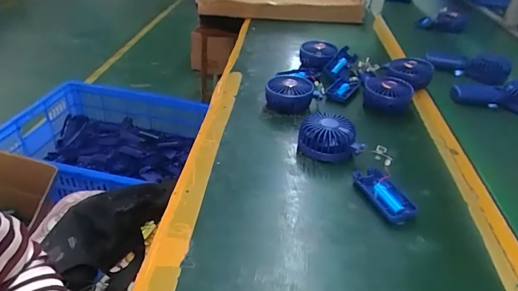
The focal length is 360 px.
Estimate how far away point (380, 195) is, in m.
0.477
